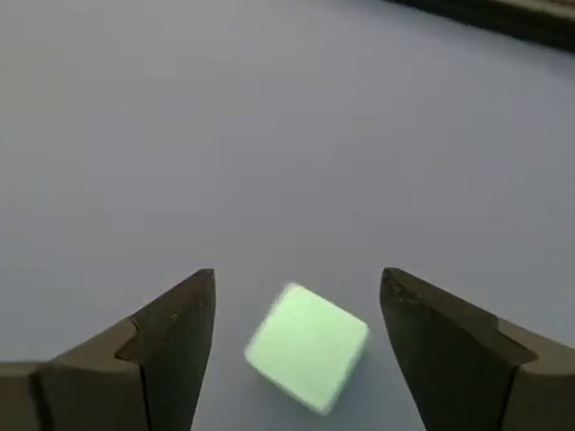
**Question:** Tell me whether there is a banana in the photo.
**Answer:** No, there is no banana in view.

**Question:** So which is further, the surface at column 531, row 122 or the surface at column 297, row 404? Format: JSON
**Answer:** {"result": "surface at column 531, row 122"}

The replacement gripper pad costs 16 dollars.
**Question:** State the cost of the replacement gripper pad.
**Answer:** 16 dollars

**Question:** Please tell me the depth of the surface at column 306, row 394 as seen from the camera. (in centimetres) Format: JSON
**Answer:** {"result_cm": 11.2}

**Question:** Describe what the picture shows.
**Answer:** A pale green block sits on a plain grey surface between two dark gripper fingers, with a dark edge visible at the top right.

**Question:** In terms of distance from the camera, does the surface at column 549, row 192 exceed the small mint-green cube block seen at column 307, row 347? Format: JSON
**Answer:** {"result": true}

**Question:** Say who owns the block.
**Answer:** I can't tell who owns the block from a photo.

